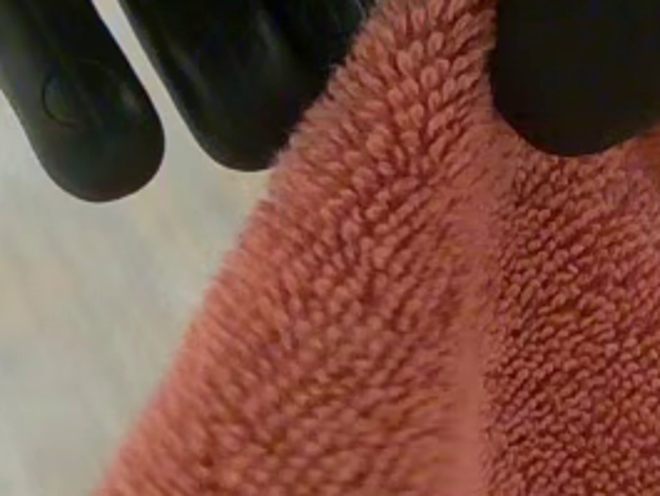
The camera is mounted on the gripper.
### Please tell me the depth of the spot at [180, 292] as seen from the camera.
It's 0.554 metres away.

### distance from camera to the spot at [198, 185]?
Somewhere near 0.557 metres.

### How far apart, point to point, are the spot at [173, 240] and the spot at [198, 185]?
Around 0.034 metres.

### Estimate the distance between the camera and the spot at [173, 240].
The camera is 0.556 metres from the spot at [173, 240].

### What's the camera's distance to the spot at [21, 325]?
0.553 metres.

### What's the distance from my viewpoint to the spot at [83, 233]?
Maybe 0.556 metres.

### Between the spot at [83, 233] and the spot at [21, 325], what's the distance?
Estimated: 0.061 metres.

